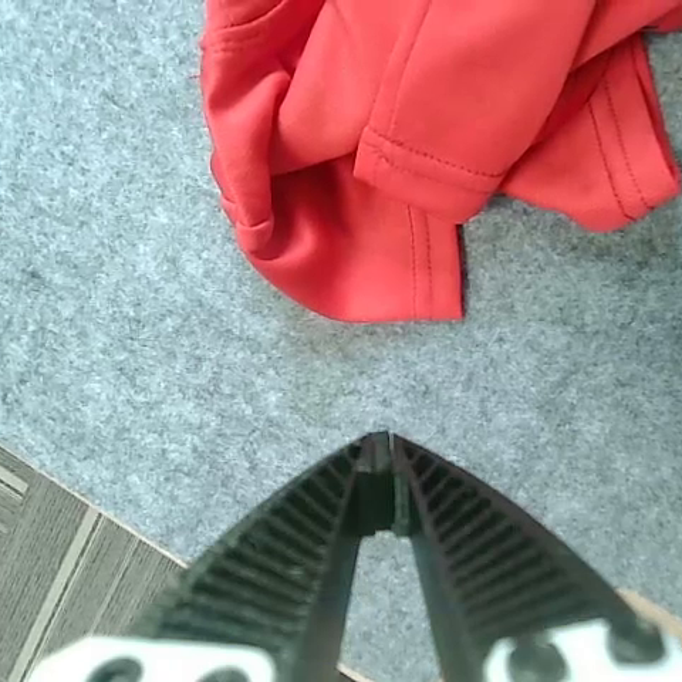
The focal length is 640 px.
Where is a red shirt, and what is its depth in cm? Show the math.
Position in the image: (368, 121)
Endpoints: (213, 160), (672, 160)
Apparent span = 672 - 213 = 459 px
Physical span: about 14.5 cm
Distance = focal length * physical span / apparent span = 640 * 14.5 / 459 = 20.2 cm
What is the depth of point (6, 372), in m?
0.281
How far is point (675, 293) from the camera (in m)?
0.226
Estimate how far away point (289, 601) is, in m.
0.086
